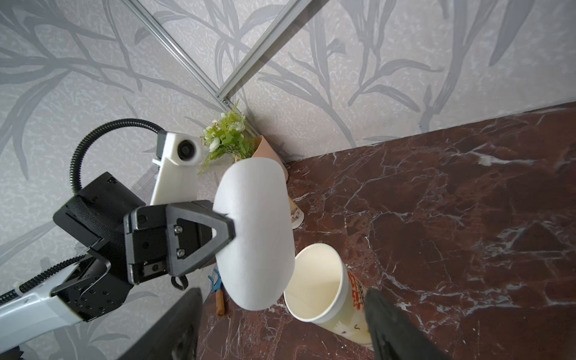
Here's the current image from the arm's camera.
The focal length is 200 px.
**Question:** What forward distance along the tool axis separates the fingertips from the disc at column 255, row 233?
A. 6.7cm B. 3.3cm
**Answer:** A

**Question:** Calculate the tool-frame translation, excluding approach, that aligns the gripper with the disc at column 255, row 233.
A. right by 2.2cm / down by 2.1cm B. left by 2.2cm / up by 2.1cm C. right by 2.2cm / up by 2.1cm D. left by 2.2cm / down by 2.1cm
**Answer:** D

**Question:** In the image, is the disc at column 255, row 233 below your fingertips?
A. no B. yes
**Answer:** A

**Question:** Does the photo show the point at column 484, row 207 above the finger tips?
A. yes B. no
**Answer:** A

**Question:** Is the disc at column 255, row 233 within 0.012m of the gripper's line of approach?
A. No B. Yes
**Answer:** A

